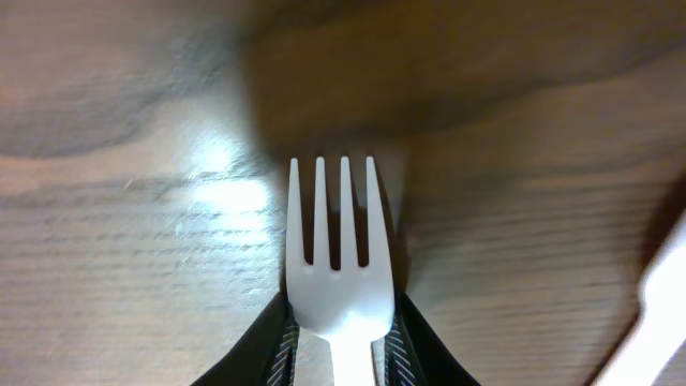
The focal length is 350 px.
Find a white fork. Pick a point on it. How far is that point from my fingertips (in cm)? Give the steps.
Where the fingertips would meet: at (339, 319), depth: about 9.5 cm
White fork: at (341, 299), depth: about 8.2 cm
Ahead = object depth - fingertip depth = 8.2 - 9.5 = -1.3 cm
Right of the fingertips: about 0.1 cm
Down from the fingertips: about -0.9 cm
Straight-line distance = sqrt(ahead^2 + right^2 + down^2) = sqrt((-1.3)^2 + 0.1^2 + (-0.9)^2) = 1.6 cm
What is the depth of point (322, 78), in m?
0.063
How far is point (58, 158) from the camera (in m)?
0.073
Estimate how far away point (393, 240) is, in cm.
8.2
